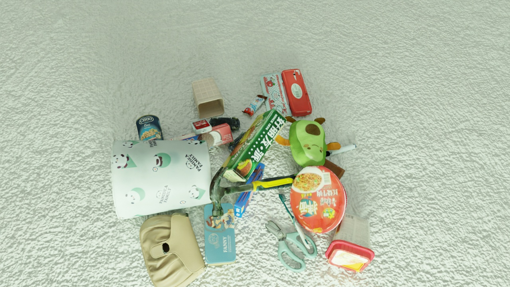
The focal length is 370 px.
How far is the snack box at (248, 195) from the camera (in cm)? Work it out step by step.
Edges: (263, 163), (234, 216)
Actual size: about 17.7 cm
Size in the image = sqrt((263 - 234)^2 + (216 - 163)^2) = 60 px
Depth = focal length * actual size / size in the image = 370 * 17.7 / 60 = 109.2 cm
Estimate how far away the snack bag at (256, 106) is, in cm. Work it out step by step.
Edges: (263, 95), (246, 114)
Actual size: about 8.8 cm
Size in the image = sqrt((263 - 246)^2 + (114 - 95)^2) = 25 px
Depth = focal length * actual size / size in the image = 370 * 8.8 / 25 = 130.2 cm
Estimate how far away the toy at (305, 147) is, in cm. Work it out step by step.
Edges: (278, 143), (339, 143)
Actual size: about 19.4 cm
Size in the image = 339 - 278 = 61 px
Depth = focal length * actual size / size in the image = 370 * 19.4 / 61 = 117.7 cm
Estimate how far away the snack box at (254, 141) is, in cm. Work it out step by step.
Edges: (277, 111), (229, 181)
Actual size: about 26.1 cm
Size in the image = sqrt((277 - 229)^2 + (181 - 111)^2) = 85 px
Depth = focal length * actual size / size in the image = 370 * 26.1 / 85 = 113.6 cm
